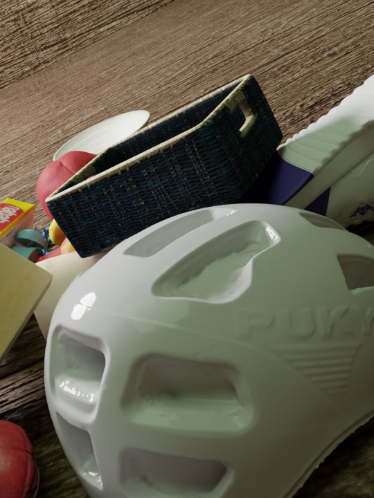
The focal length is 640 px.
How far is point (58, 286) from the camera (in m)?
0.614
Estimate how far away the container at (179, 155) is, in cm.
59.6
